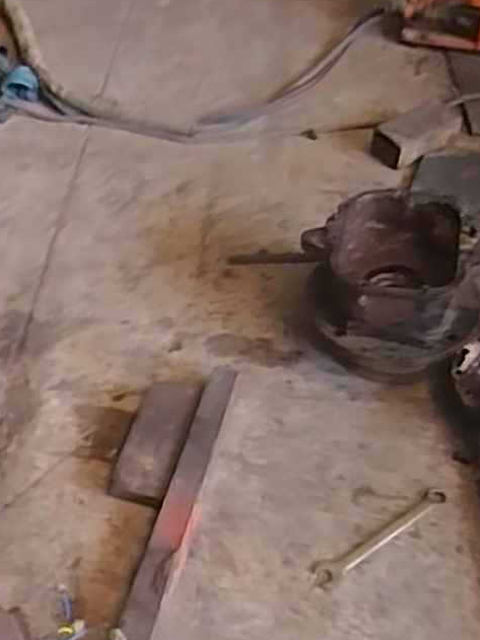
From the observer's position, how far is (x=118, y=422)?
4.277 ft

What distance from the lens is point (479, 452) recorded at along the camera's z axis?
1.252m

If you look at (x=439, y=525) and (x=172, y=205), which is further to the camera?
(x=172, y=205)

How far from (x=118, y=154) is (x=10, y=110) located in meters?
0.303

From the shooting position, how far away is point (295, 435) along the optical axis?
4.261ft

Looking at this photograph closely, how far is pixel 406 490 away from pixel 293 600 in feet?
0.866

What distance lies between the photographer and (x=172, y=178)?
1.842 meters

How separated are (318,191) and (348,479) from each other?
2.457ft

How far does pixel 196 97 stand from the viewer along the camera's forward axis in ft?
6.323

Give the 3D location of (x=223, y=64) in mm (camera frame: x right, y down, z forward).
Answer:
(-43, -647, 2000)

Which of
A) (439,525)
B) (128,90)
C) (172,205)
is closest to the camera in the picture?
(439,525)

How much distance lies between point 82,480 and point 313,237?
0.563m

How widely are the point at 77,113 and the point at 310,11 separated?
760 mm

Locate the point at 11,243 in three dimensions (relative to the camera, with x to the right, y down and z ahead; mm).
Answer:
(-475, -158, 1594)

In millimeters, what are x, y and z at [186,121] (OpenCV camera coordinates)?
(-131, -477, 1885)

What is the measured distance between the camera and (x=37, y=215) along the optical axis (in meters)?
1.662

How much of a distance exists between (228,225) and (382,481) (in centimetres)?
68.1

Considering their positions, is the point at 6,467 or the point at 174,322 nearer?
the point at 6,467

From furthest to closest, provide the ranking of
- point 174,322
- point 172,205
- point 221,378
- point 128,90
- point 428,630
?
point 128,90 → point 172,205 → point 174,322 → point 221,378 → point 428,630

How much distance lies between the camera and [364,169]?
70.92 inches

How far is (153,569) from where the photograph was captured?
1.092 metres

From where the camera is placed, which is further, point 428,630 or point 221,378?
point 221,378

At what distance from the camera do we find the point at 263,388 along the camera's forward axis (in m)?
1.359
